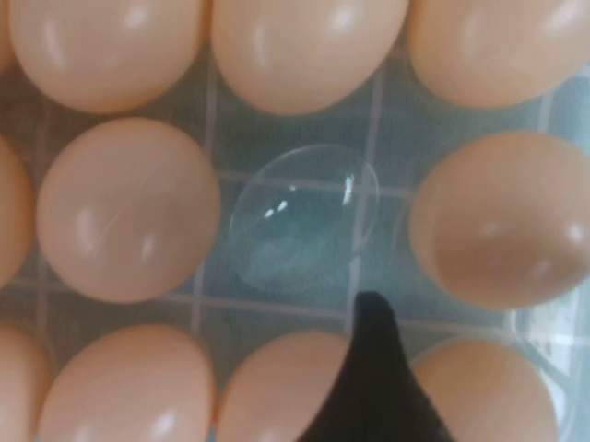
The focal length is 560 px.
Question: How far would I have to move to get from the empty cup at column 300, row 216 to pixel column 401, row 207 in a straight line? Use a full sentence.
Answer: As the crow flies, the empty cup at column 300, row 216 to pixel column 401, row 207 is 3.2 cm.

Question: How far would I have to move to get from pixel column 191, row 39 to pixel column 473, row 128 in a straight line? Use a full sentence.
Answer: As the crow flies, pixel column 191, row 39 to pixel column 473, row 128 is 8.8 cm.

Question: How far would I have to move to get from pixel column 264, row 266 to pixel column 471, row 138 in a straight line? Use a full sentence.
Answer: As the crow flies, pixel column 264, row 266 to pixel column 471, row 138 is 7.5 cm.

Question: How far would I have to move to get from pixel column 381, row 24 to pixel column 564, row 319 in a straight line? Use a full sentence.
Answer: As the crow flies, pixel column 381, row 24 to pixel column 564, row 319 is 11.2 cm.

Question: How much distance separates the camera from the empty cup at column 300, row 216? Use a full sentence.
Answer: The estimated depth of the empty cup at column 300, row 216 from the camera is 17.6 cm.

